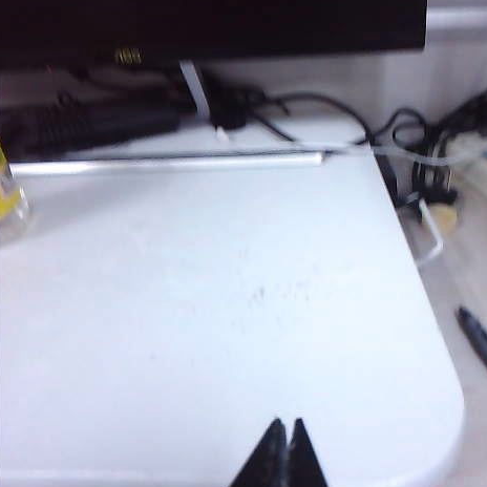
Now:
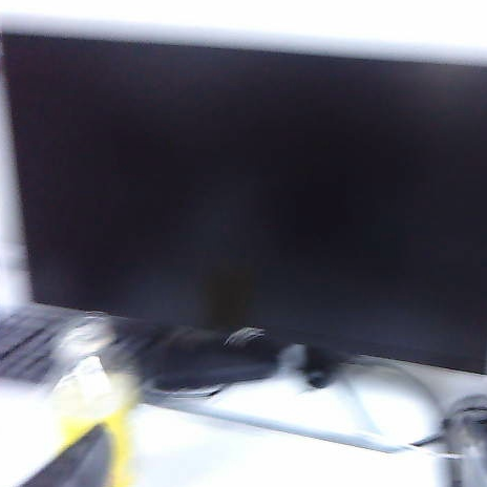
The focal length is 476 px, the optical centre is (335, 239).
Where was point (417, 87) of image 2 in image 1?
out of view
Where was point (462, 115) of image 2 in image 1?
out of view
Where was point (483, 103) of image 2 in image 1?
out of view
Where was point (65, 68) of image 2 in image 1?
out of view
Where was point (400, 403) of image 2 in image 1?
[329, 129]
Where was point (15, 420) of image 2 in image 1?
out of view
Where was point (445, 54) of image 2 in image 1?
out of view
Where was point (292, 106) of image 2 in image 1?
out of view
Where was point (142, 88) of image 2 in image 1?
out of view
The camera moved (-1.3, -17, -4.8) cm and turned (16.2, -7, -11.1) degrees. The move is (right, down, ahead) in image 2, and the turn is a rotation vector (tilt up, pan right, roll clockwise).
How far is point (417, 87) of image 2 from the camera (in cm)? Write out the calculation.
Same point in image 1: out of view, so can't triangulate
Depth ≈ 43.6 cm
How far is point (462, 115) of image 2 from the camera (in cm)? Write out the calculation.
Same point in image 1: out of view, so can't triangulate
Depth ≈ 43.6 cm
